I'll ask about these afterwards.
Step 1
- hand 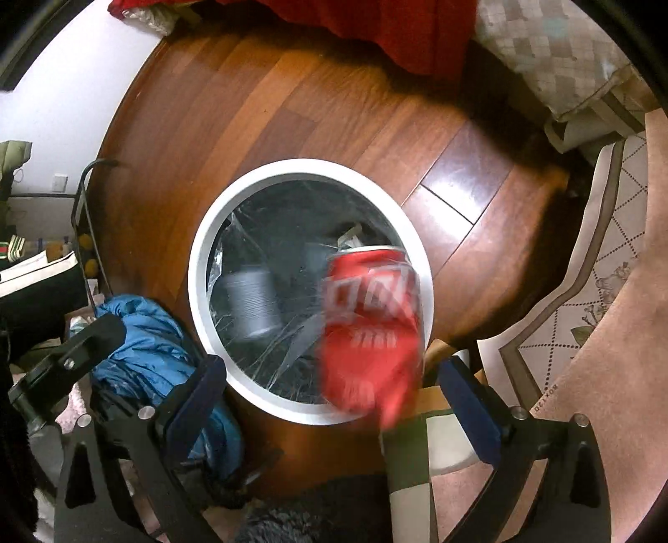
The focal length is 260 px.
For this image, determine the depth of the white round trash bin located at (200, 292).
about 10.1 in
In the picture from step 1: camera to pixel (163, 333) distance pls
about 21.1 in
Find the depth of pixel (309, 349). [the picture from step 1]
about 13.5 in
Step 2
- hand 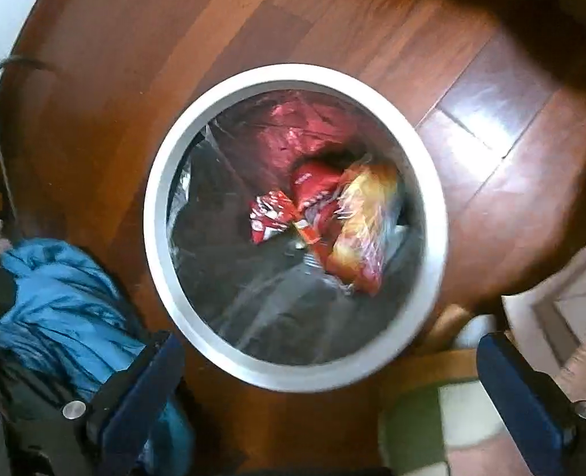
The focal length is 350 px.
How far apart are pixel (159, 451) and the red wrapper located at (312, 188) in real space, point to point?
about 19.8 in
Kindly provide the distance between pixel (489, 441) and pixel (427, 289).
about 4.4 in
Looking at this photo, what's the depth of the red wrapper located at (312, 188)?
about 16.9 in
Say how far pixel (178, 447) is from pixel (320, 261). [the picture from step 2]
about 17.3 in
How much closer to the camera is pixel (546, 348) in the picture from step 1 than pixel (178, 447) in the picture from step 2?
14.2 in
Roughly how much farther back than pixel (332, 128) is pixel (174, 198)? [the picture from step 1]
about 6.6 in
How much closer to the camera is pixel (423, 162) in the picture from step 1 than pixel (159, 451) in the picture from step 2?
3.7 in
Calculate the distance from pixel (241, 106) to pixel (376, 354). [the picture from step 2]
about 8.5 in
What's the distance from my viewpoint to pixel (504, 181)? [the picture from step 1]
about 14.0 in
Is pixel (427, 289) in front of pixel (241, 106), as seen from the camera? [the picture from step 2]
yes
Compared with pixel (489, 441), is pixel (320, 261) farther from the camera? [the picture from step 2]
yes
